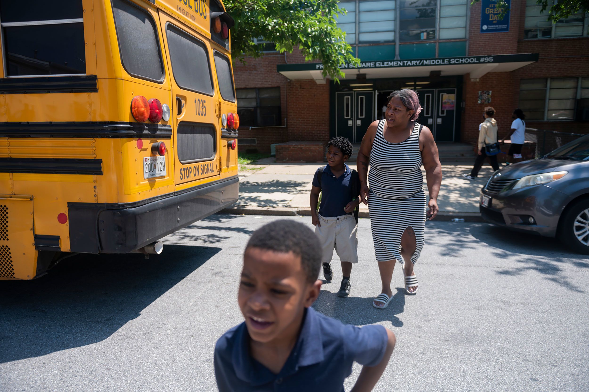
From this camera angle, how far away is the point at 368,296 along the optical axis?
13.9ft

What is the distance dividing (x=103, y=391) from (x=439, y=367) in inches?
86.8

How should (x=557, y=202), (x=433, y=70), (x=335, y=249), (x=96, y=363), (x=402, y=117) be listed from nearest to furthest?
1. (x=96, y=363)
2. (x=402, y=117)
3. (x=335, y=249)
4. (x=557, y=202)
5. (x=433, y=70)

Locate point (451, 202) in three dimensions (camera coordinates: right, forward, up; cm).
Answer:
(309, 847, -12)

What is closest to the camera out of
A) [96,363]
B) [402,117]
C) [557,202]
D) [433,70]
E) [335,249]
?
[96,363]

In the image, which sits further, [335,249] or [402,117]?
[335,249]

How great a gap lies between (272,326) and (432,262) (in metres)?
4.38

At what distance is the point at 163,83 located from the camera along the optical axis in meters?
3.92

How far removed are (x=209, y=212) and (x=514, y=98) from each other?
16.4 m

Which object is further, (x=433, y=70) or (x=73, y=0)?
(x=433, y=70)

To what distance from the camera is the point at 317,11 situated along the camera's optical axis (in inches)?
374

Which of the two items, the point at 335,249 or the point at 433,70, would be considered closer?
the point at 335,249

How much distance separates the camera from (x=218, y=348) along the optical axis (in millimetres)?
1381

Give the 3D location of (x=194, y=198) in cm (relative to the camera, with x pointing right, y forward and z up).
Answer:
(-104, 447, -2)

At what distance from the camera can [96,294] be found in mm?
4258

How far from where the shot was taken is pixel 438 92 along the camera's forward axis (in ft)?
59.0

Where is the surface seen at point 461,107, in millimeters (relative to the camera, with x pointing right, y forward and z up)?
(6929, 17844, 3687)

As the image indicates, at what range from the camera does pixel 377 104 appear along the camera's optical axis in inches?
723

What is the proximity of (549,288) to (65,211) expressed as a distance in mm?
4565

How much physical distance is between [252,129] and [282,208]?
472 inches

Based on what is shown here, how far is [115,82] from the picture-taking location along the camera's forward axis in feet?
10.7

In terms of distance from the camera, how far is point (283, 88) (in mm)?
18875

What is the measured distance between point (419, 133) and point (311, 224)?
366cm
